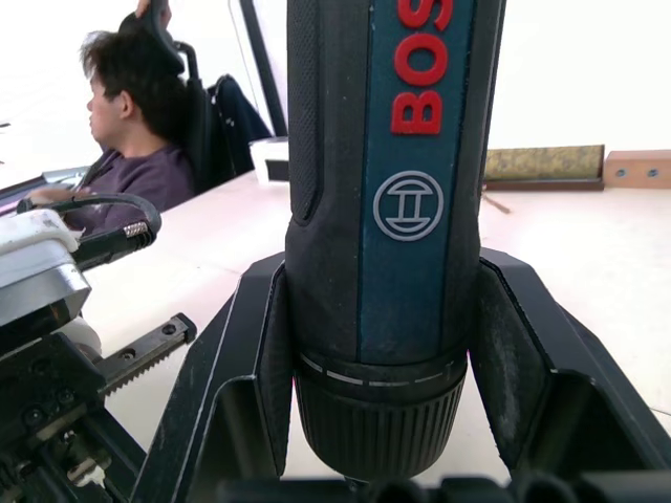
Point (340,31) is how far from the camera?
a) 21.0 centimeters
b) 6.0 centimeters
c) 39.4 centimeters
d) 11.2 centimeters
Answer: b)
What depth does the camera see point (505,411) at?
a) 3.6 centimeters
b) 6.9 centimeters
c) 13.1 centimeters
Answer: b)
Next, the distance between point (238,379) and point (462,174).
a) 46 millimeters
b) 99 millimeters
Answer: a)
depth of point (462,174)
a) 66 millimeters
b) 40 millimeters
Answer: a)
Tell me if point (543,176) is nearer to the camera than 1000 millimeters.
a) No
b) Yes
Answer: b)
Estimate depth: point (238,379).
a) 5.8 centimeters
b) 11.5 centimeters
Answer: a)
